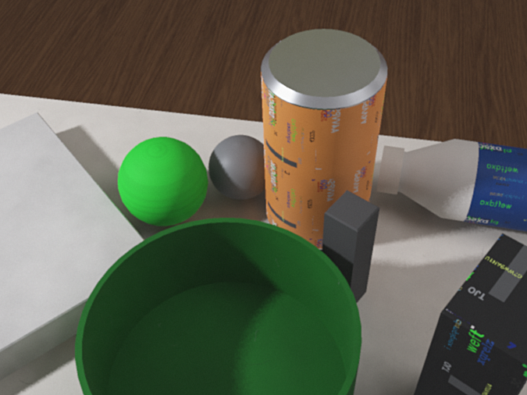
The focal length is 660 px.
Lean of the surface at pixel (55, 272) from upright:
90°
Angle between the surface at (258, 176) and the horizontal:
70°
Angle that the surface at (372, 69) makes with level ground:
0°
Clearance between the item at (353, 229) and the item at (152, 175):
3.6 inches
